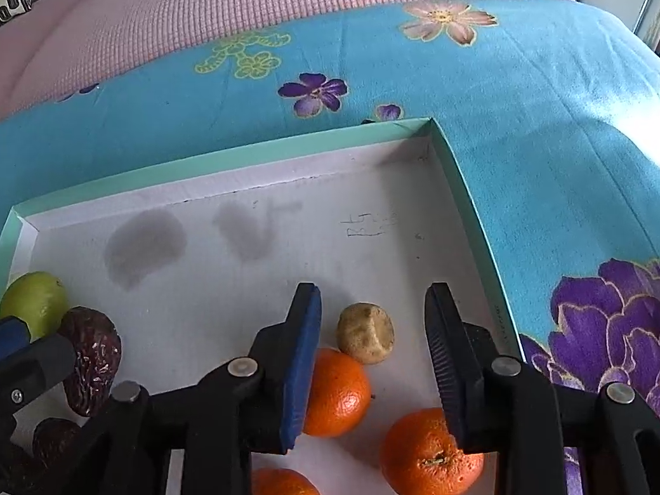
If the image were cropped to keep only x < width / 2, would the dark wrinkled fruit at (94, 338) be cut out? No
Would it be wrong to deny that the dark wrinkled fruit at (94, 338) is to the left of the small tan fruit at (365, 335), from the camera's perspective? Yes
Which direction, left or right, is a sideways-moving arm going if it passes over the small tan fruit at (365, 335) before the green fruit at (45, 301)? Left
